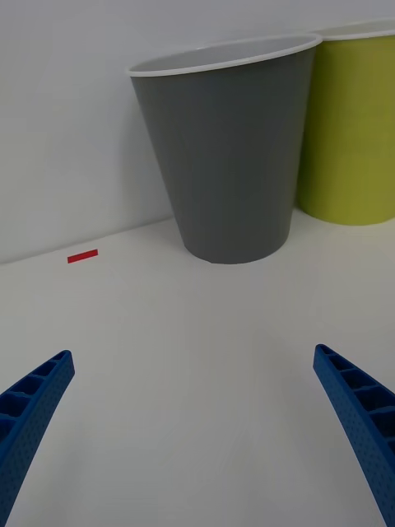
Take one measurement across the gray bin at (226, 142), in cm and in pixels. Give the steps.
Physical size ≈ 28.4 cm
Opposite edges: (221, 43), (268, 253)
Size in the image = sqrt((268 - 221)^2 + (253 - 43)^2) = 215 px
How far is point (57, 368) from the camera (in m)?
0.13
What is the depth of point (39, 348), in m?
0.34
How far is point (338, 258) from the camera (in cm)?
40.7
